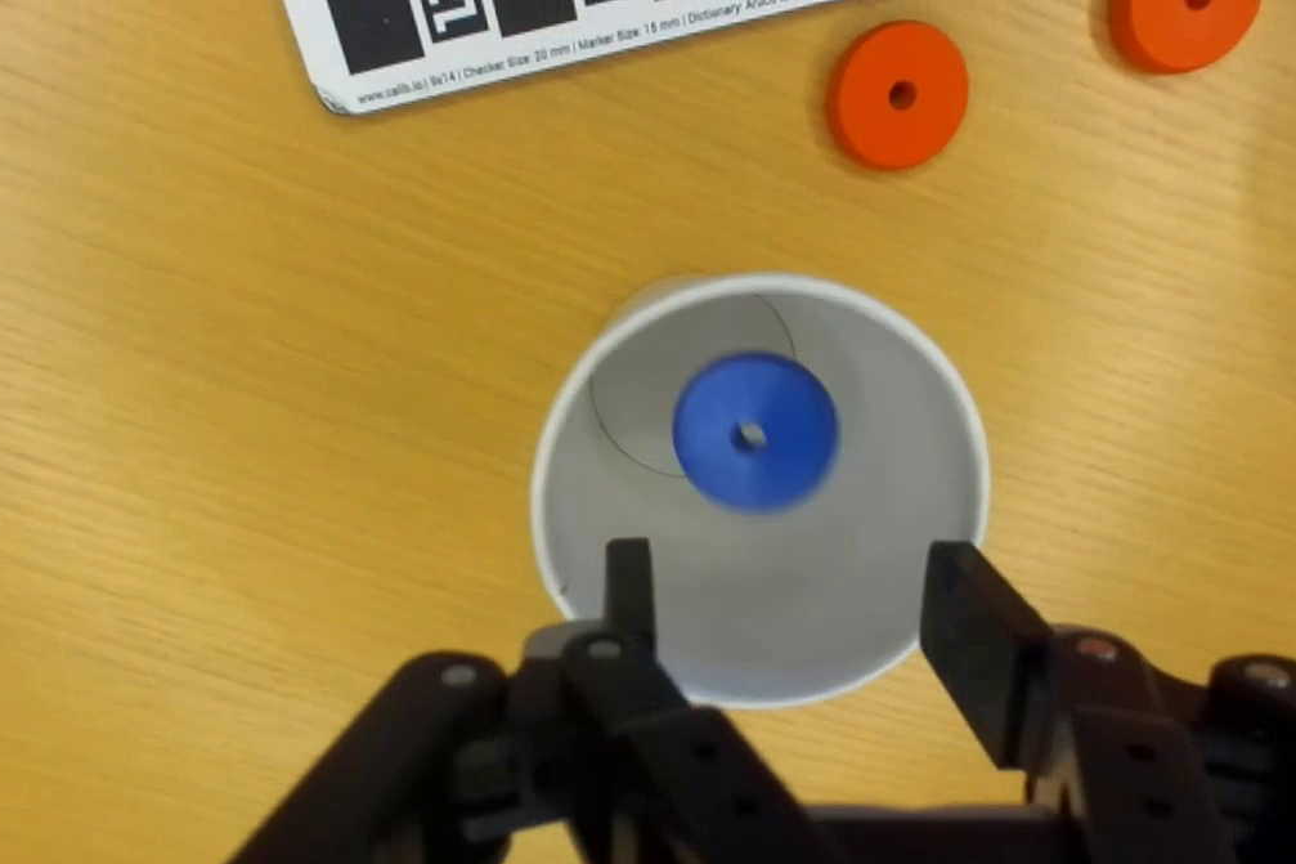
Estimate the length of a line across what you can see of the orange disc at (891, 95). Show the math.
Physical size ≈ 3.6 cm
Endpoints: (830, 95), (967, 95)
Size in pixels = 967 - 830 = 137 px
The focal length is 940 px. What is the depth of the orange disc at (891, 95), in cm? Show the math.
Depth = focal length × physical size / size in pixels = 940 × 3.6 / 137 = 24.7 cm
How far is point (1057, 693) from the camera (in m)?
0.114
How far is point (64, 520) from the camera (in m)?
0.283
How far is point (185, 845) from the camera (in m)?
0.324
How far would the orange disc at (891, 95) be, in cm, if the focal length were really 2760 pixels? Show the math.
Depth = focal length × physical size / size in pixels = 2760 × 3.6 / 137 = 72.5 cm
